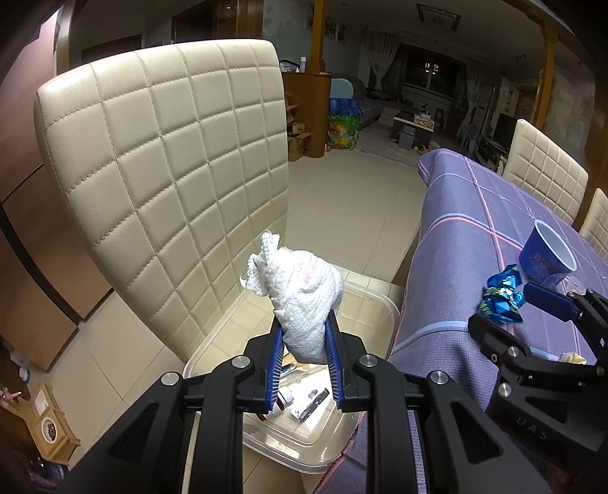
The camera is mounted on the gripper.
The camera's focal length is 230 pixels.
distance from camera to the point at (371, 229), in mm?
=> ~1432 mm
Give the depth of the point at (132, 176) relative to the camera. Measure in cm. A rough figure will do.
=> ~18 cm
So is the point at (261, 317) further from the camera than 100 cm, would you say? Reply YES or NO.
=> NO
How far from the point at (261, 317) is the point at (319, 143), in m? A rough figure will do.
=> ~2.04 m
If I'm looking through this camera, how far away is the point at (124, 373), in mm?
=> ~698 mm
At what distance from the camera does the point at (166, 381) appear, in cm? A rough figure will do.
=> ~6 cm
